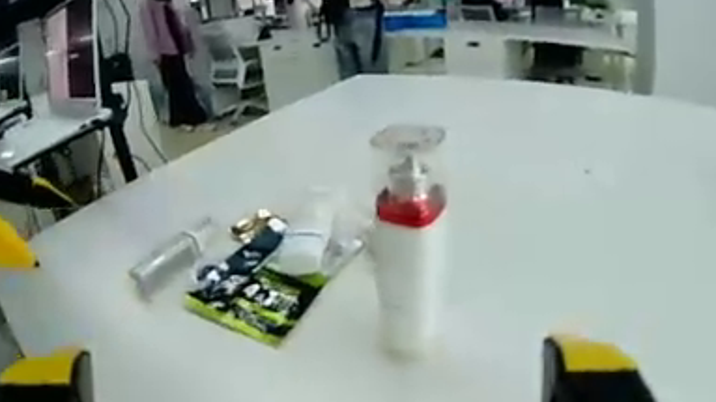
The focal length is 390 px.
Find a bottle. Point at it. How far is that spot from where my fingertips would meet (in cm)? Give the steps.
Where the fingertips would meet: pixel (348, 335), depth ≈ 12.8 cm
Bottle: pixel (408, 242), depth ≈ 22.2 cm
Forward = object depth - fingertip depth = 22.2 - 12.8 = 9.4 cm
Right of the fingertips ≈ 4.3 cm
Down from the fingertips ≈ -1.7 cm
Distance = √(forward² + right² + down²) = √(9.4² + 4.3² + (-1.7)²) = 10.5 cm
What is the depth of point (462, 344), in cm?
26.4
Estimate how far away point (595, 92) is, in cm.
82.1
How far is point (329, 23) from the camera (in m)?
2.459
